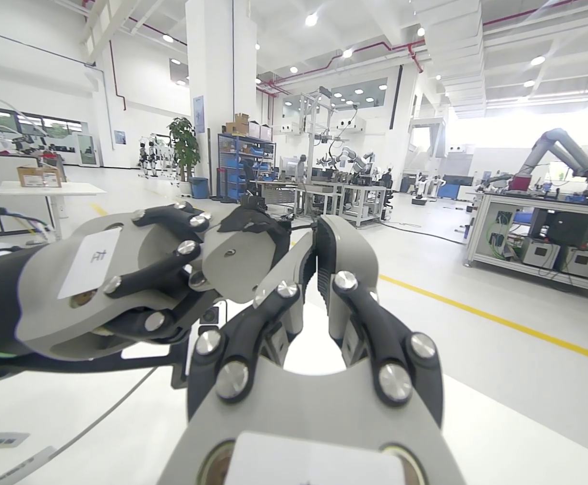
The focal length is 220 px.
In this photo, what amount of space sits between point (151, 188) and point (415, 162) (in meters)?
6.89

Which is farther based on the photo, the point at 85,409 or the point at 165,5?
the point at 165,5

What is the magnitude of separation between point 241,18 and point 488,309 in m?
6.20

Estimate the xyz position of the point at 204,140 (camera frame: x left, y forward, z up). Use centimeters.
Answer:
(186.0, 459.6, 216.3)

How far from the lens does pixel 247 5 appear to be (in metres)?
4.07

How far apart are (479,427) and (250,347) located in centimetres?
45.7

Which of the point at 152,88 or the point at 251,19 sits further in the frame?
the point at 152,88

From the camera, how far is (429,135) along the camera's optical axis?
549.1 centimetres

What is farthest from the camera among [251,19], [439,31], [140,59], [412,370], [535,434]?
[140,59]

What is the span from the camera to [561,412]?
95.3 cm

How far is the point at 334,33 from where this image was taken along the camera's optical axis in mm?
4511

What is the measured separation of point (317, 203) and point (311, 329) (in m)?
4.12

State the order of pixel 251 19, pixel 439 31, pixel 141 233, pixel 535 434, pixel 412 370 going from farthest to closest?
1. pixel 251 19
2. pixel 439 31
3. pixel 535 434
4. pixel 141 233
5. pixel 412 370

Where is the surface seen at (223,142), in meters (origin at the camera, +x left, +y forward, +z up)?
(1.455, 4.520, 2.104)

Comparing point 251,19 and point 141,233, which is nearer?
point 141,233

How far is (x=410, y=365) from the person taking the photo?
0.06 metres

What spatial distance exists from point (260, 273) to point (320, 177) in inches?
177.90

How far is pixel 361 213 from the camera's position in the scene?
3.87 metres

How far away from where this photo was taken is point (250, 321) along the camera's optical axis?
2.97 inches

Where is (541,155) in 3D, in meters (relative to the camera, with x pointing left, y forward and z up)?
(-2.912, 2.161, 1.024)

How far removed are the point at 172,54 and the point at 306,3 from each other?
3890 mm

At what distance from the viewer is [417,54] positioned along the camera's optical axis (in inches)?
182.06

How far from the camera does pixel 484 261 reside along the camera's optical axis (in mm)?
2396
